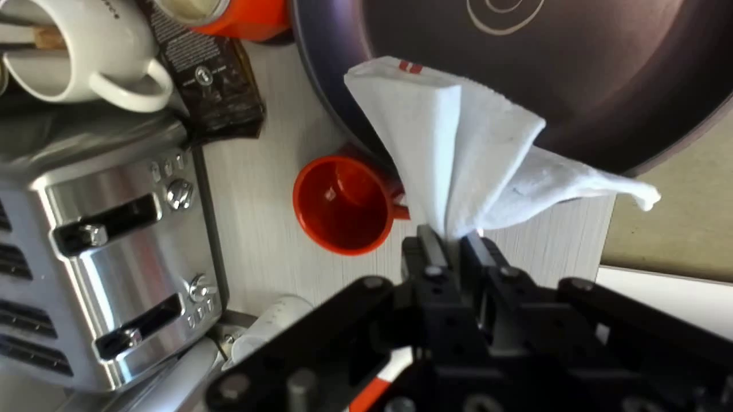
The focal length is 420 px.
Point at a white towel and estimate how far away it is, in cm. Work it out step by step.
Position in the image: (482, 179)
Endpoints: (445, 238), (519, 106)
Size in the image = sqrt((519 - 445)**2 + (238 - 106)**2) = 151 px
Real size ~ 5.5 cm
Distance from the camera = focal length * real size / size in the image = 420 * 5.5 / 151 = 15.3 cm
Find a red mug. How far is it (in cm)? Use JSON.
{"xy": [347, 192], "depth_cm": 43.2}
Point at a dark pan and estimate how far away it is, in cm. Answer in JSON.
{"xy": [614, 64], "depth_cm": 31.0}
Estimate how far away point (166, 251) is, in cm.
43.6
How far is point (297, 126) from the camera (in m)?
0.426
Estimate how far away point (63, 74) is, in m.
0.385
